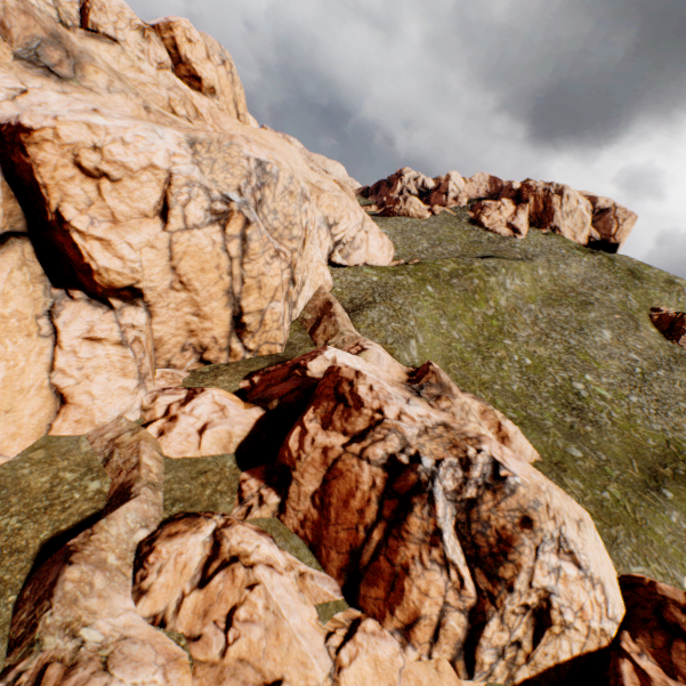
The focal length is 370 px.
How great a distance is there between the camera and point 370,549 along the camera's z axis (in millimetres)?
15599

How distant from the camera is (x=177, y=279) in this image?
887 inches

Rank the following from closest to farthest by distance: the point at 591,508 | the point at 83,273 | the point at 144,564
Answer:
the point at 144,564 < the point at 83,273 < the point at 591,508

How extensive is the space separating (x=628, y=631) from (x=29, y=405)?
2871cm

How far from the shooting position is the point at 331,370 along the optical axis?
2192 centimetres

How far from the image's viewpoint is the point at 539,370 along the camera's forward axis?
42.0 metres

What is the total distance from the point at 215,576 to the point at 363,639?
6077mm

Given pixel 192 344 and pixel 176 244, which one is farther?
pixel 192 344

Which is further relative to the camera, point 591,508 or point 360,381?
point 591,508

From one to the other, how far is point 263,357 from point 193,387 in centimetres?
733

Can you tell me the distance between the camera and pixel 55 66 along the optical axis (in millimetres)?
24366

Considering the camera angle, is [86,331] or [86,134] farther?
[86,331]

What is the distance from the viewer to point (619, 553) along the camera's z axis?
21.8 meters

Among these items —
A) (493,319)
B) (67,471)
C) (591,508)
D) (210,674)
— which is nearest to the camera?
(210,674)

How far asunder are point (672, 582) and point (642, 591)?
26.8ft

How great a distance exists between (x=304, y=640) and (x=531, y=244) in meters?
81.1

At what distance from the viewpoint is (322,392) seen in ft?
70.6

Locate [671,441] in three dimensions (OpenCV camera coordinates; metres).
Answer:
(31.56, 9.41, 34.68)

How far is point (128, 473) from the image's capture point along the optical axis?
57.0ft

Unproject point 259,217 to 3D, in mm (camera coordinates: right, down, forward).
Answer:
(-5759, -8690, 25352)

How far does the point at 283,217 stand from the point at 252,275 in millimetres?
5463

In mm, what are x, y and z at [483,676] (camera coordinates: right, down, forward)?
(5384, 12776, 13895)

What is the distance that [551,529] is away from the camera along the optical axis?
1529 cm
